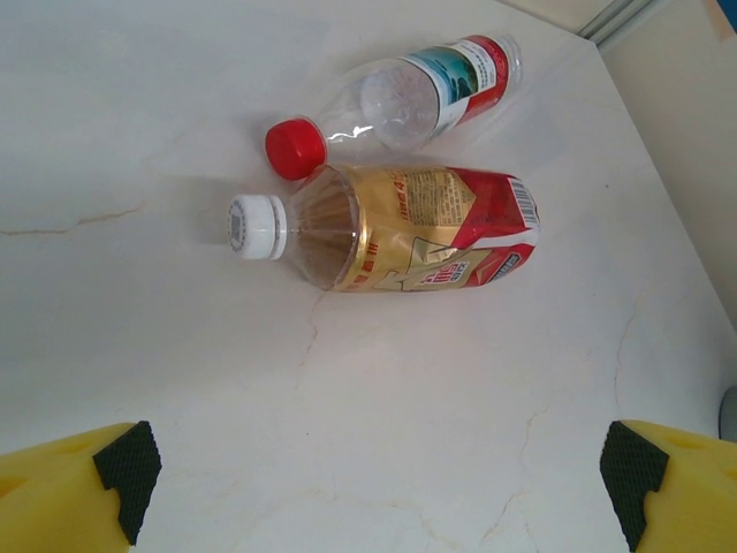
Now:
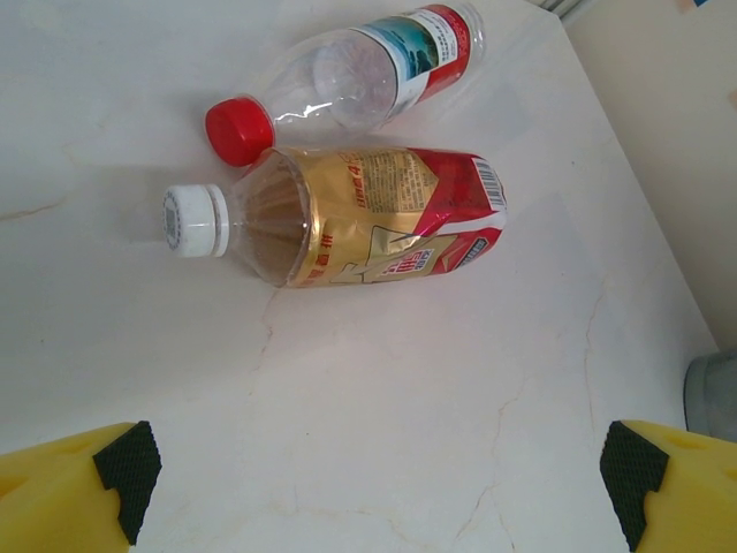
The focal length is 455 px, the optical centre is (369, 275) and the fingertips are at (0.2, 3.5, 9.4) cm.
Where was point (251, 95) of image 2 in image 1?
[307, 116]
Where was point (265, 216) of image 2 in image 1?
[318, 224]
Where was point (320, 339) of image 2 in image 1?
[360, 341]
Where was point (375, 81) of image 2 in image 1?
[419, 105]
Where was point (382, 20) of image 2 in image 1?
[427, 50]
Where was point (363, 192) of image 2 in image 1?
[406, 206]
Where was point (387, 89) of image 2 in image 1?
[430, 113]
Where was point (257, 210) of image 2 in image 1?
[311, 219]
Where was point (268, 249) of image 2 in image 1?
[319, 255]
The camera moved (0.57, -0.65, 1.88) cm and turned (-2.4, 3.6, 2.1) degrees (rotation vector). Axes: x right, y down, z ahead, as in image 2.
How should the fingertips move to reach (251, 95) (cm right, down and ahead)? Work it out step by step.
Same point in image 1: (307, 116)
Lens distortion: small
With the camera's turn undone = (307, 116) rotated by (2.4, -3.6, -2.1) degrees = (270, 95)
Disparity in x = 270 − 251 = 19 px
Pixels from centre = 270 − 369 = -99 px
Depth = (focal length × move right − pixels from centre × move ahead) / disparity = (455 × 0.57 − (-99) × 1.88) / 19 = (259.35 − (-186.12)) / 19 = 445.47 / 19 = 23.4 cm
Right of the camera = (x − centre x) × depth / focal length = (251 − 369) × 23.4 / 455 = -6.1 cm
Down from the camera = (y − centre y) × depth / focal length = (95 − 275) × 23.4 / 455 = -9.3 cm
Offset = (right, down, depth) − fingertips = (-6.1, -9.3, 23.4) − (0.2, 3.5, 9.4) = (-6.3, -12.8, 14.0) cm
Would closing now pinch that exact spot? no
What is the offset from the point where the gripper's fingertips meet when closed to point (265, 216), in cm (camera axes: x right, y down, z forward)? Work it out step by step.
Same point in image 1: (318, 224)
Lens distortion: small
With the camera's turn undone = (318, 224) rotated by (2.4, -3.6, -2.1) degrees = (286, 206)
Disparity in x = 286 − 265 = 21 px
Pixels from centre = 286 − 369 = -83 px
Depth = (focal length × move right − pixels from centre × move ahead) / disparity = (455 × 0.57 − (-83) × 1.88) / 21 = (259.35 − (-156.04)) / 21 = 415.39 / 21 = 19.8 cm
Right of the camera = (x − centre x) × depth / focal length = (265 − 369) × 19.8 / 455 = -4.5 cm
Down from the camera = (y − centre y) × depth / focal length = (216 − 275) × 19.8 / 455 = -2.6 cm
Offset = (right, down, depth) − fingertips = (-4.5, -2.6, 19.8) − (0.2, 3.5, 9.4) = (-4.7, -6.1, 10.4) cm
Would closing now pinch that exact spot? no
